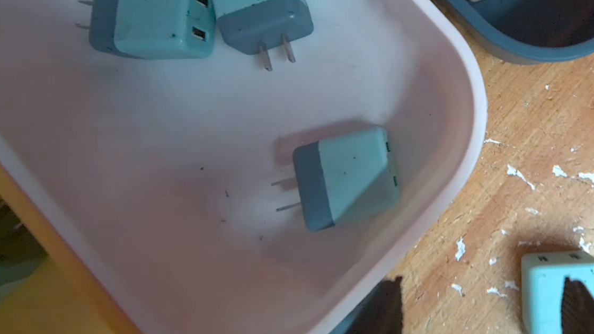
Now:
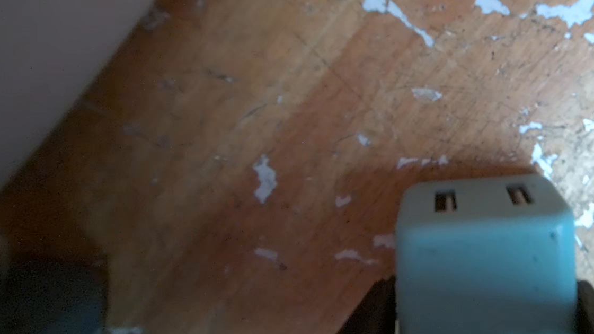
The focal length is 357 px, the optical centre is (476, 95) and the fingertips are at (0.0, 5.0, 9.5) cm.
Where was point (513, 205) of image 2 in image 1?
[572, 259]
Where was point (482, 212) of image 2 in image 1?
[559, 262]
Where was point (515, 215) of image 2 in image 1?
[573, 263]
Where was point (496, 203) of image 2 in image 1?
[565, 259]
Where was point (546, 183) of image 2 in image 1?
[587, 255]
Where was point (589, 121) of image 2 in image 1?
out of view
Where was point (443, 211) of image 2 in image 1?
[543, 261]
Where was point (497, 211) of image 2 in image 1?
[566, 261]
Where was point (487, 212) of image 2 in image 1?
[561, 262]
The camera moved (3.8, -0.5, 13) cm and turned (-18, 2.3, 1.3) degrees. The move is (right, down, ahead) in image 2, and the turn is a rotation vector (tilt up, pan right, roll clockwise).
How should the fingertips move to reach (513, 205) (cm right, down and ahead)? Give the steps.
In image 1: (572, 259)
Lens distortion: small, but non-square pixels can throw off triangulation
Depth ≈ 8.0 cm
Right of the camera ≈ 0.8 cm
Down from the camera ≈ 2.3 cm
Offset = (right, down, depth) - fingertips = (0.8, 2.3, 8.0) - (0.0, 5.0, 9.5) = (0.8, -2.7, -1.5) cm
Is that point where the fingertips would close? no
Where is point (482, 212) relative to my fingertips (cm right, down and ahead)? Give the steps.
In image 1: (559, 262)
Lens distortion: small, but non-square pixels can throw off triangulation
Depth ≈ 7.7 cm
Right of the camera = (x - centre x) * depth / focal length = (482 - 476) * 7.7 / 357 = 0.1 cm
Down from the camera = (y - centre y) * depth / focal length = (212 - 95) * 7.7 / 357 = 2.5 cm
Offset = (right, down, depth) - fingertips = (0.1, 2.5, 7.7) - (0.0, 5.0, 9.5) = (0.1, -2.5, -1.8) cm
Is that point where the fingertips would close? no
